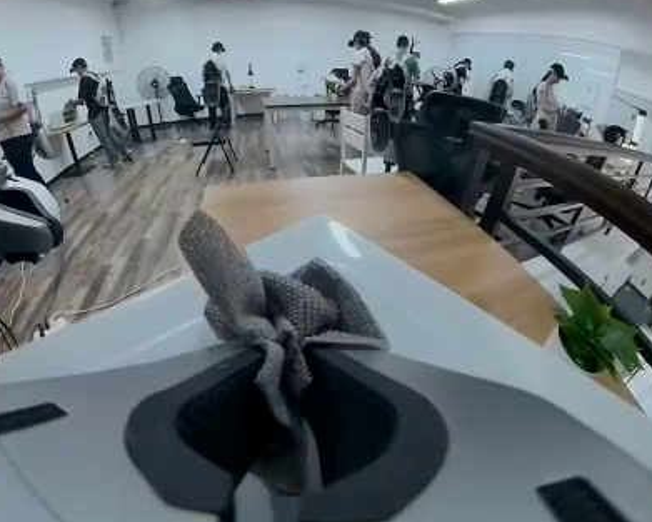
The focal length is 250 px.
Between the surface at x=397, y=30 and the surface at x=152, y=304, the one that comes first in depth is the surface at x=152, y=304.
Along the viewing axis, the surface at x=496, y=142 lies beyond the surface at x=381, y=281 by 48.8 centimetres.
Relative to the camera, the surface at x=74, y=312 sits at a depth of 114.3 centimetres.
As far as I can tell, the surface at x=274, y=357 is 9.2 centimetres from the camera.
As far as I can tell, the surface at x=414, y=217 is 72.6 centimetres from the camera.
